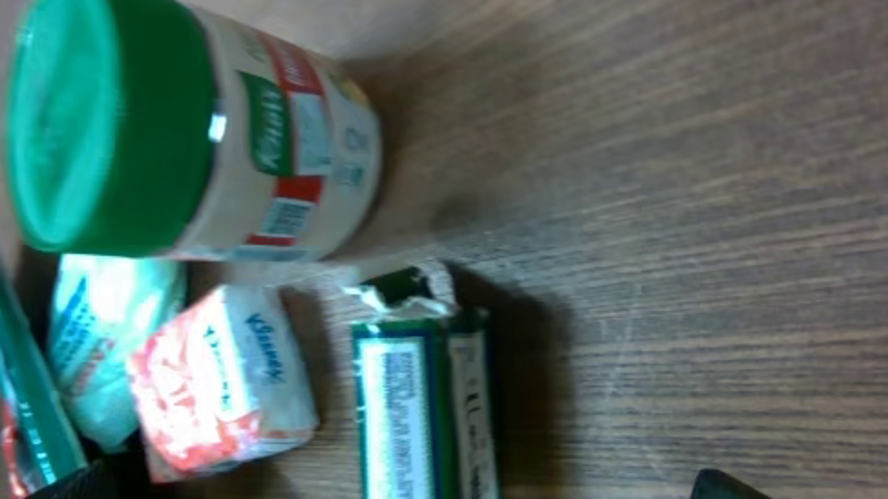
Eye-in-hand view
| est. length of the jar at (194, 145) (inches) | 3.8 |
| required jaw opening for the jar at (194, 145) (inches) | 2.4 |
